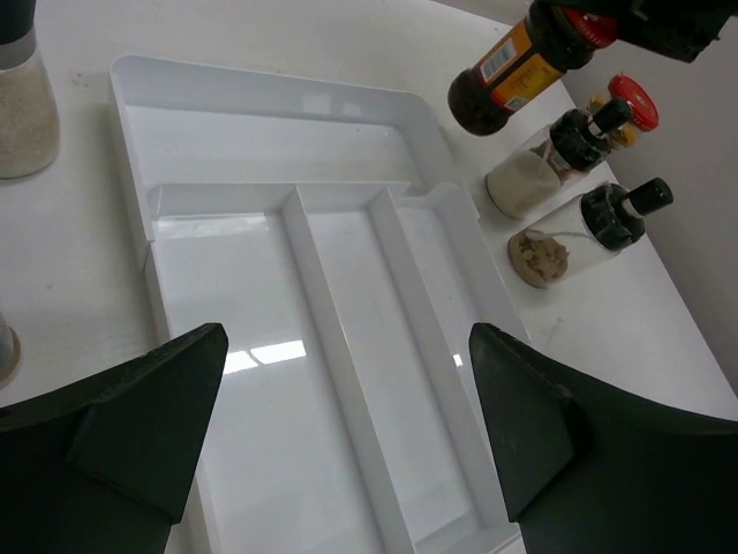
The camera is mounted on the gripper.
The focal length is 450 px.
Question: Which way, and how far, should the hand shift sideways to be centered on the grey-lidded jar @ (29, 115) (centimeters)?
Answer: Left 17.0 centimeters.

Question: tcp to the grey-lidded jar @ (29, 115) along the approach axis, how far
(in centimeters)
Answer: 13.5 centimeters.

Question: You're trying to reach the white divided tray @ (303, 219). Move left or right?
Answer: Left.

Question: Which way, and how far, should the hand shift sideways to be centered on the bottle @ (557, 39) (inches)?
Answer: Right 6.1 inches.

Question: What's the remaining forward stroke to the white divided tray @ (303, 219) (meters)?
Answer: 0.149 meters.

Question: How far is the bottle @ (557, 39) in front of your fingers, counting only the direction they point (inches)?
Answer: 10.9 inches.

